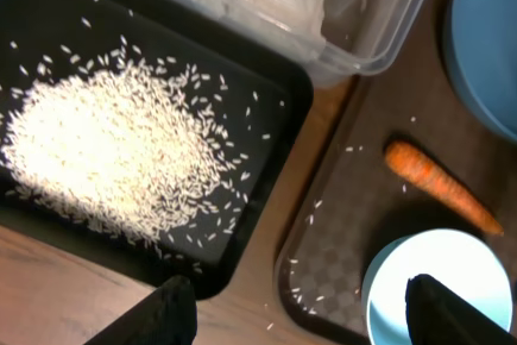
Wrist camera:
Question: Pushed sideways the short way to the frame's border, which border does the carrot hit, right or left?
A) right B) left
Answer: A

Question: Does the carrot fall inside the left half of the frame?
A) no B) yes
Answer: A

